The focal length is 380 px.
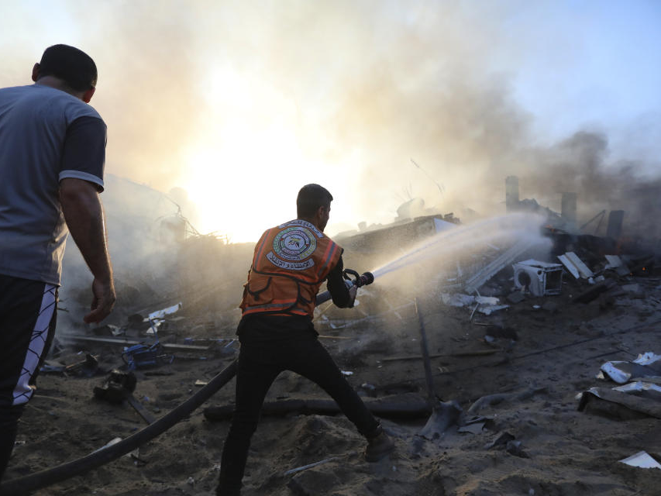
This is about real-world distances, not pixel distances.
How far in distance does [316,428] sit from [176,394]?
3.46 metres

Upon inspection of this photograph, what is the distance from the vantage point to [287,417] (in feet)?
13.0

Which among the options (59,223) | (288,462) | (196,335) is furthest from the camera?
(196,335)

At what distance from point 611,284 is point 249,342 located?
1199 centimetres

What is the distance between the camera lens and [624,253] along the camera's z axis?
1416 centimetres

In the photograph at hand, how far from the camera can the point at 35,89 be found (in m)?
1.80

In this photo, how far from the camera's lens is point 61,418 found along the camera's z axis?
3888mm

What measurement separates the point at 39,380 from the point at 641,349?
9.92 meters

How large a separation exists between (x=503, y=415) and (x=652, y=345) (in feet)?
17.0

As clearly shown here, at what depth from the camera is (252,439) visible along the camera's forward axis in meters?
3.72

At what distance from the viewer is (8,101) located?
175 cm

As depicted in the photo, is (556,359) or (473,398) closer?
(473,398)

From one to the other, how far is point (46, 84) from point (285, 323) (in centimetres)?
187

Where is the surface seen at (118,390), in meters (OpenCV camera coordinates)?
(-2.71, 1.82, 4.76)

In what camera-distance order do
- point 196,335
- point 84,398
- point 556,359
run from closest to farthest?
point 84,398 → point 556,359 → point 196,335

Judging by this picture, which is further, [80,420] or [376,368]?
[376,368]

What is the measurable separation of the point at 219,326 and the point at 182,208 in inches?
990

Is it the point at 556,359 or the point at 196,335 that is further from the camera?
the point at 196,335

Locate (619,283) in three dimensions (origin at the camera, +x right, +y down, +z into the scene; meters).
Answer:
(8.59, 1.06, 11.54)

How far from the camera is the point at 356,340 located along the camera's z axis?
8.64 meters

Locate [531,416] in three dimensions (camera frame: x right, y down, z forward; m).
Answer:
(1.99, 1.67, 3.81)

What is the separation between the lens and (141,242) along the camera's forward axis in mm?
19787

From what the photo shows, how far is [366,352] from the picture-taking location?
8008 millimetres
